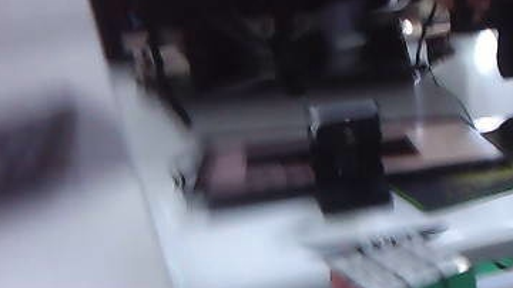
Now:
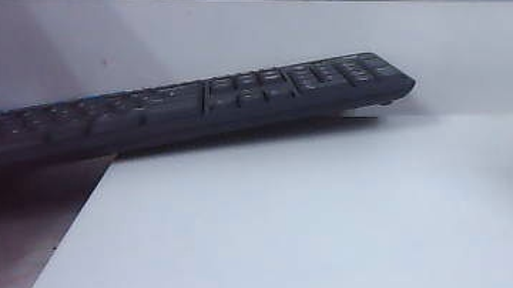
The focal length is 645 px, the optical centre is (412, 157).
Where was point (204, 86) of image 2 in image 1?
out of view
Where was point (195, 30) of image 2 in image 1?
out of view
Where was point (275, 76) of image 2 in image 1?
out of view
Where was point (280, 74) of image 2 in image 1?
out of view
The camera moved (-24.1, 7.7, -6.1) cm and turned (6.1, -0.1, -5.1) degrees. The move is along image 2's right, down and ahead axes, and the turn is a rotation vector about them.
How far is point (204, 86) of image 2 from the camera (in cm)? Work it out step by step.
Same point in image 1: out of view, so can't triangulate
Depth by eye ≈ 52.5 cm
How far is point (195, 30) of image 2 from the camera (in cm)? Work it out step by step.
Same point in image 1: out of view, so can't triangulate
Depth by eye ≈ 56.1 cm
